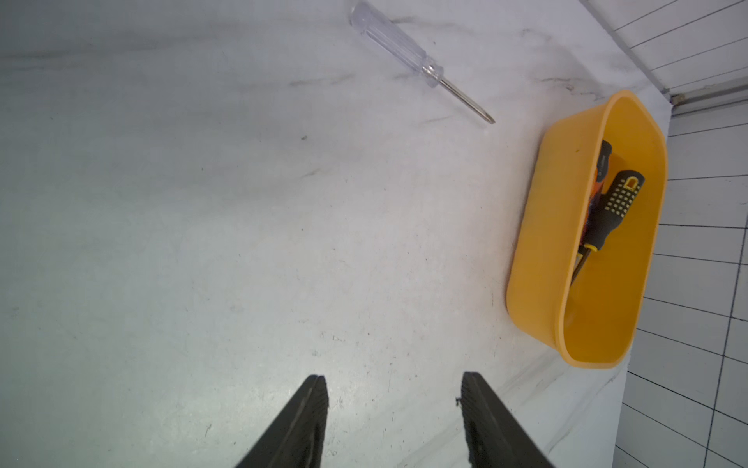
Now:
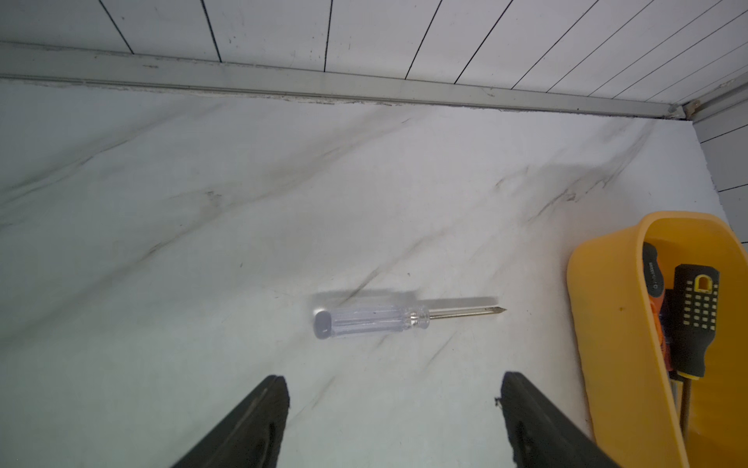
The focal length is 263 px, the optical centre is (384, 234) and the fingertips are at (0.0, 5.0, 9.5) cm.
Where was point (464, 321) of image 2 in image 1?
[462, 111]
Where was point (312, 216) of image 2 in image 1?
out of view
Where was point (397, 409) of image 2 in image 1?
[392, 135]
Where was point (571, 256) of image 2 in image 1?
[550, 127]
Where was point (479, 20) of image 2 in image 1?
out of view
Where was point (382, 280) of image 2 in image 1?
[413, 30]
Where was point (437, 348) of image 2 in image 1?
[434, 116]
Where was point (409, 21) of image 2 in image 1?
out of view
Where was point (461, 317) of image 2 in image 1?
[463, 103]
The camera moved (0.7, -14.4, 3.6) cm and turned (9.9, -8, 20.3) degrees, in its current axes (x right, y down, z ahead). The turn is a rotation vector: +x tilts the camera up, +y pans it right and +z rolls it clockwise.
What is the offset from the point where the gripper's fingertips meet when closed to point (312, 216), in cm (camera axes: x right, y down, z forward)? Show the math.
In image 1: out of view, so can't triangulate
Depth ≈ 17.7 cm
Right of the camera = (x − centre x) × depth / focal length = (312 − 384) × 17.7 / 263 = -4.8 cm
Down from the camera = (y − centre y) × depth / focal length = (216 − 234) × 17.7 / 263 = -1.2 cm
From the fingertips = (right, down, depth) − fingertips = (-4.8, -1.2, 17.7) − (0.0, 5.0, 9.5) = (-4.8, -6.2, 8.2) cm
Between the fingers? no
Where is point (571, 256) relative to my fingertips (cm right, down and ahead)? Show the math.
In image 1: (550, 127)
Lens distortion: small
Corrected for the turn = (550, 127) rotated by (-9.9, 8, -20.3) degrees = (548, 112)
Parallax in y = 112 − 256 = -144 px
Pixels from centre = 112 − 234 = -122 px
Depth = (focal length × move down − pixels from centre × move ahead) / parallax = (263 × (-14.4) − (-122) × 3.6) / (-144) = (-3787.2 − (-439.2)) / (-144) = -3348 / (-144) = 23.2 cm
Right of the camera = (x − centre x) × depth / focal length = (571 − 384) × 23.2 / 263 = 16.5 cm
Down from the camera = (y − centre y) × depth / focal length = (256 − 234) × 23.2 / 263 = 1.9 cm
From the fingertips = (right, down, depth) − fingertips = (16.5, 1.9, 23.2) − (0.0, 5.0, 9.5) = (16.5, -3.1, 13.7) cm
Between the fingers? no
